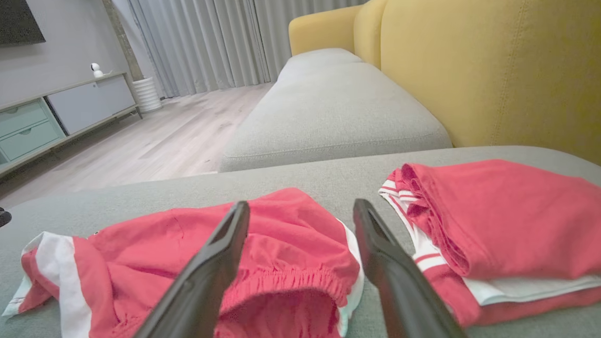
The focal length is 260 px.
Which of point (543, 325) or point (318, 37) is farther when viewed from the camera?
point (318, 37)

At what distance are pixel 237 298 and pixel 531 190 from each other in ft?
0.86

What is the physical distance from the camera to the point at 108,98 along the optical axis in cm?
239.8

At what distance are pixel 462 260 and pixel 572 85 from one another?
48.8 cm

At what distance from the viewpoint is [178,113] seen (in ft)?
9.22

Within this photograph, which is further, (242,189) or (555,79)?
(555,79)

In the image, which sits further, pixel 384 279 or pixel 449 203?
pixel 449 203

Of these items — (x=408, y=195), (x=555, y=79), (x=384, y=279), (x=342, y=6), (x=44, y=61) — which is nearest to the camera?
(x=384, y=279)

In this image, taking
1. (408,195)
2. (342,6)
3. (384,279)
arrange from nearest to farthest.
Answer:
(384,279), (408,195), (342,6)

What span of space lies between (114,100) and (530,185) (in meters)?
3.08

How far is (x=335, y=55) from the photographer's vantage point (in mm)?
1919

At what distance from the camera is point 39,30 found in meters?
2.07

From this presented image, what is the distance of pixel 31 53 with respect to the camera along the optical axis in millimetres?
2075

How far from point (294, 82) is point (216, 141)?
88.8cm

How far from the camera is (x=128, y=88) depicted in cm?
267.5

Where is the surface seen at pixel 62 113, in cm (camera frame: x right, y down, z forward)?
(-182.6, -42.6, 193.6)

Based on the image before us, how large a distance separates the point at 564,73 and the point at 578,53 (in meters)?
0.03

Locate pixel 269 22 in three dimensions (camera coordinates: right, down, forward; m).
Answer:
(-0.382, -1.811, 3.312)

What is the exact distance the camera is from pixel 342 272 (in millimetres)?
170

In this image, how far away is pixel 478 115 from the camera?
0.54m

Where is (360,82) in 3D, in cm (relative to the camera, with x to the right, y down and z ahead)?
(21.1, -30.4, 93.7)

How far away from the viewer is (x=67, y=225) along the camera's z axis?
0.35m

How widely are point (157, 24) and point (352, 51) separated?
8.592 feet
